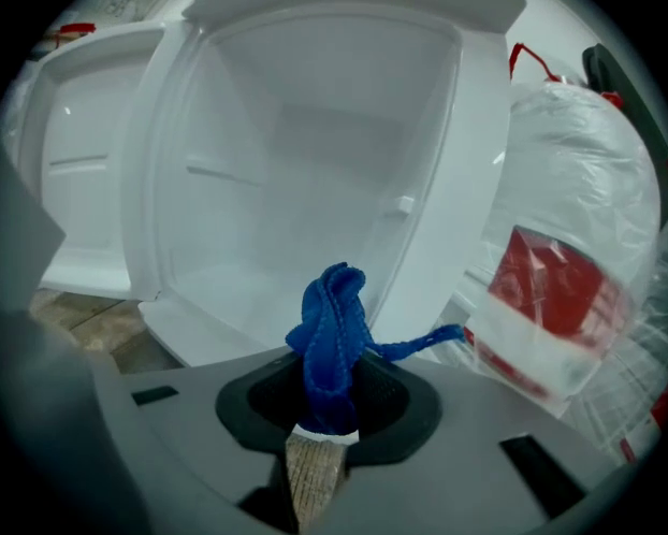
<question>Please report the distance between the lens and the blue cloth at column 333, row 334.</question>
<answer>About 92mm.</answer>
<question>Can you tell how far the open cabinet at column 298, row 154 is from the camera?</question>
<answer>About 223mm.</answer>
<question>Please give distance of the open cabinet at column 298, row 154 from the blue cloth at column 333, row 334.</question>
<answer>About 262mm.</answer>
<question>how far is it the spot at column 197, row 178 to the spot at column 403, row 141</question>
<answer>About 391mm.</answer>
